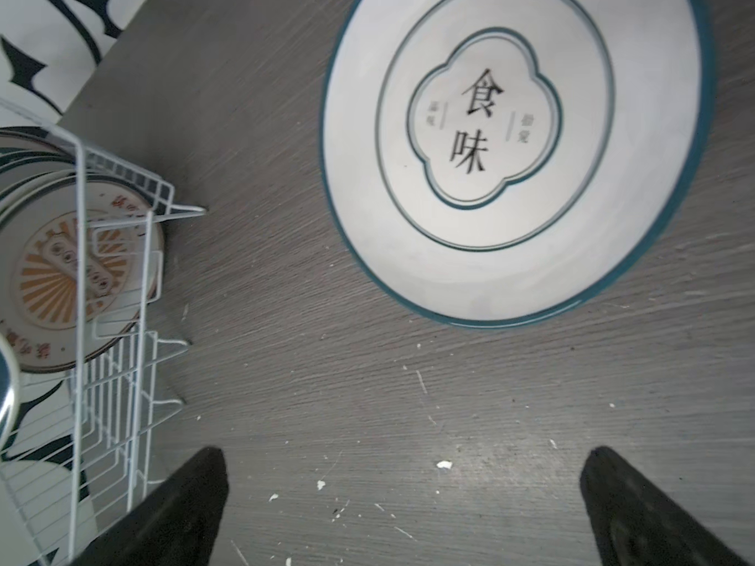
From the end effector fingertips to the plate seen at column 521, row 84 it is 7.1 inches.
